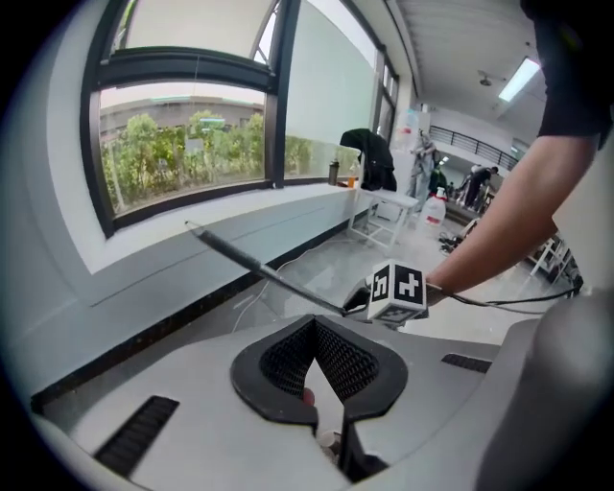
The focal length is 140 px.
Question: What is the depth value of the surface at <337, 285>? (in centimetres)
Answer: 77.0 centimetres

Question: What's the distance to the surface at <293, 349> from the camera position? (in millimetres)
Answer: 80 millimetres

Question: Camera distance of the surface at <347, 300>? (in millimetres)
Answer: 332 millimetres

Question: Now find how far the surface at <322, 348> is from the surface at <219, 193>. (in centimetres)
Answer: 80.9 centimetres

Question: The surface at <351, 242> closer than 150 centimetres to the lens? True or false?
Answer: True

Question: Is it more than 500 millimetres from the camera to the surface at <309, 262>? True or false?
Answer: True

